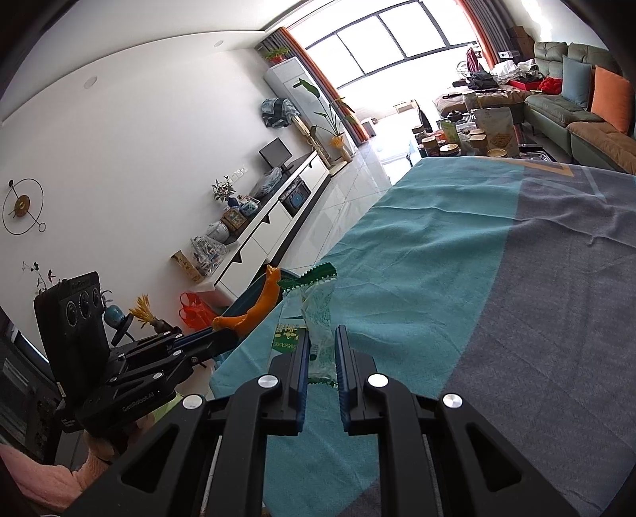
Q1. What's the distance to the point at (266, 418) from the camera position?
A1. It's roughly 2.5 in from the lens.

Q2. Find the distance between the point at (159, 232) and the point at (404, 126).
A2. Close to 136.2 in.

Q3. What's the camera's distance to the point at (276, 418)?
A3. Its depth is about 2.5 in.

